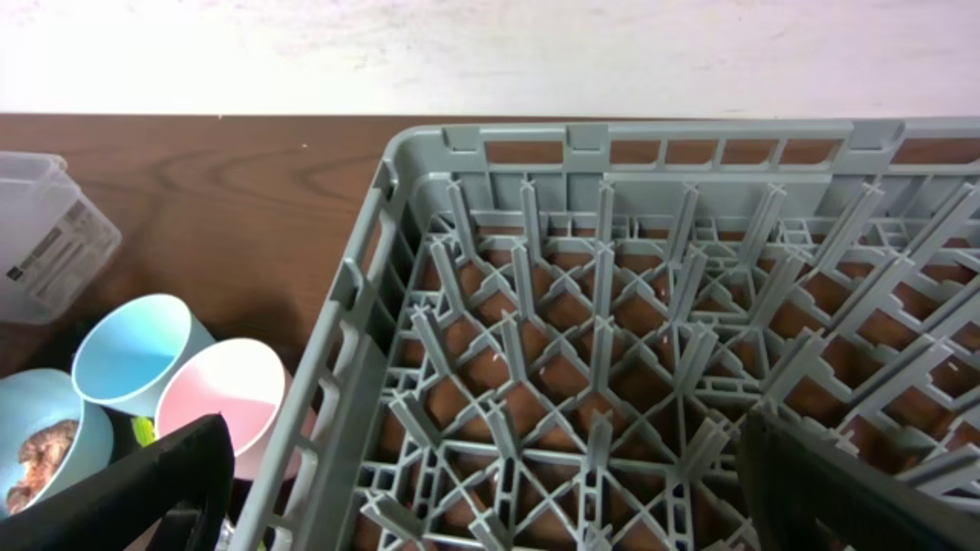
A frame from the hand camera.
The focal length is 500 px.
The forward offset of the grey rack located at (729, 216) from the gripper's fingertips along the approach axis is 12.0 inches.
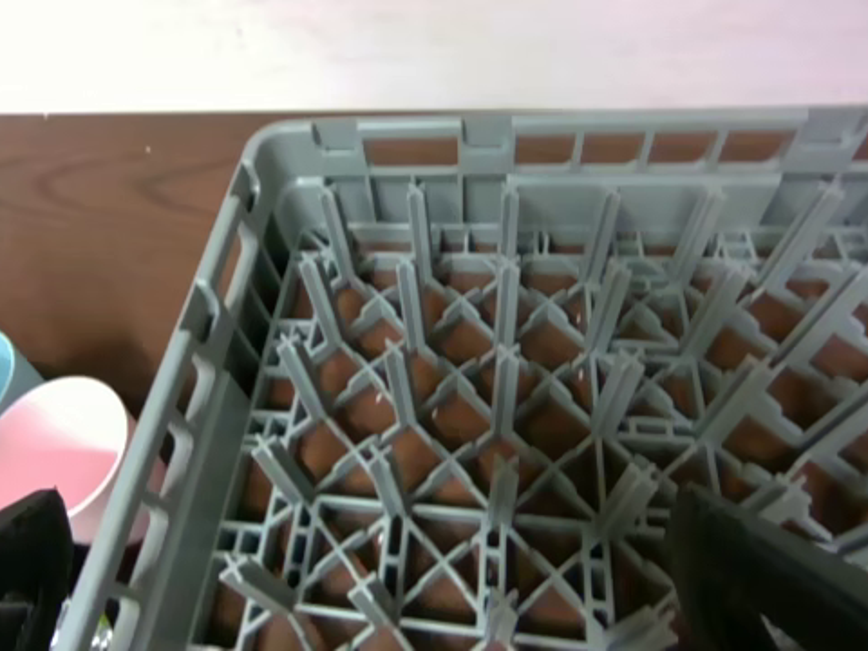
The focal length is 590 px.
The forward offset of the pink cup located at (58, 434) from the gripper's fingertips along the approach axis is 6.6 inches.
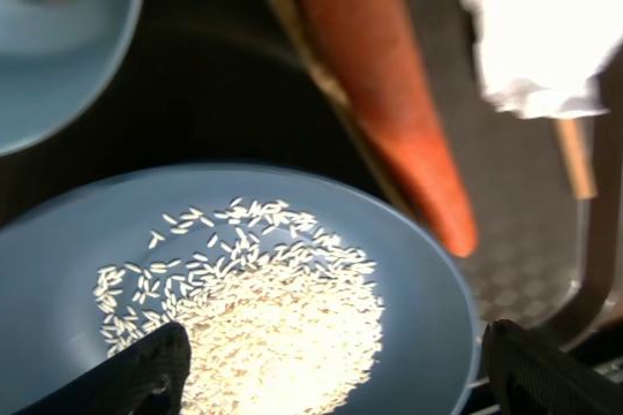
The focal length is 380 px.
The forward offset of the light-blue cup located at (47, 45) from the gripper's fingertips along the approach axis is 2.6 inches.
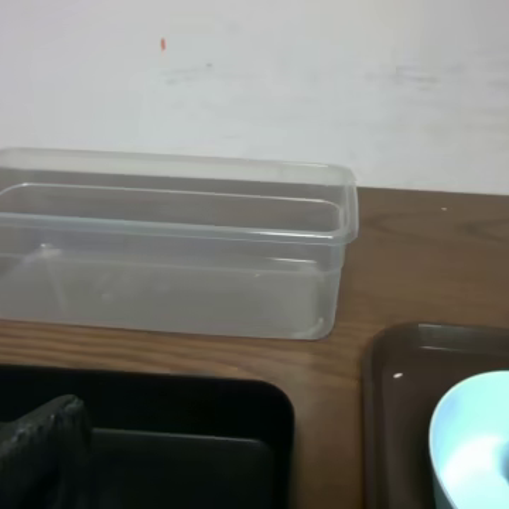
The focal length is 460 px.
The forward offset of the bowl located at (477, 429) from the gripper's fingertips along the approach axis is 5.0 inches.
